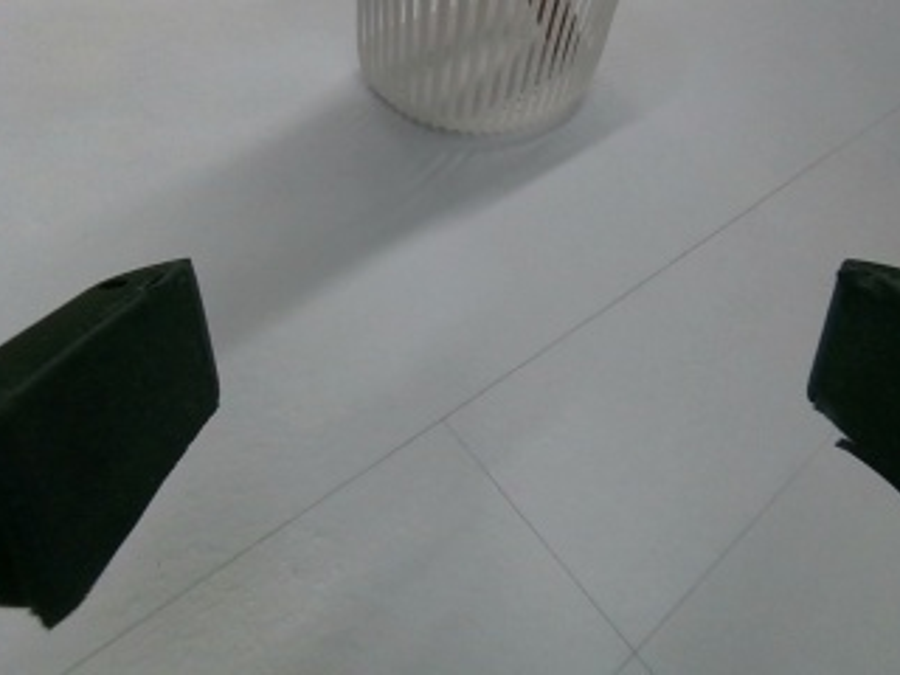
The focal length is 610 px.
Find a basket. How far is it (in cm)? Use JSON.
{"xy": [487, 63], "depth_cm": 25.5}
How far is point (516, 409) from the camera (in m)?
0.218
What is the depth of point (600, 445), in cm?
21.5
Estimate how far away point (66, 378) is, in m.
0.062
